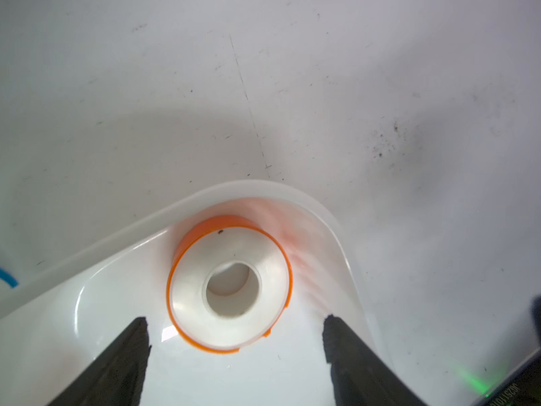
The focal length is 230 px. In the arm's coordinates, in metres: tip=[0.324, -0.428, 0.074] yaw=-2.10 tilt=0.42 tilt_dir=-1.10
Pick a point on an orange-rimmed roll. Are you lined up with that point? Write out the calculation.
Orange-rimmed roll: pixel (232, 317)
Where the gripper would land: (223, 269)
Error right in the image ≈ 0.002 m
Error up in the image ≈ -0.015 m
Image right, in the arm's axes = (cos(yaw), sin(yaw)) = (cos(-2.10), sin(-2.10)) = (-0.505, -0.863)
Image up, in the arm's axes = (-sin(yaw), cos(yaw)) = (0.863, -0.505)
Move = error right * image right + error up * image up = 0.002 * (-0.505, -0.863) + (-0.015) * (0.863, -0.505) = (-0.014, 0.006) m
Goal = tip + move = (0.324, -0.428) + (-0.014, 0.006) = (0.310, -0.422) m
Length of the move = sqrt((-0.014)^2 + 0.006^2) = 0.015 m
Lined up (within 0.02 m)? 0.015 < 0.02, so yes
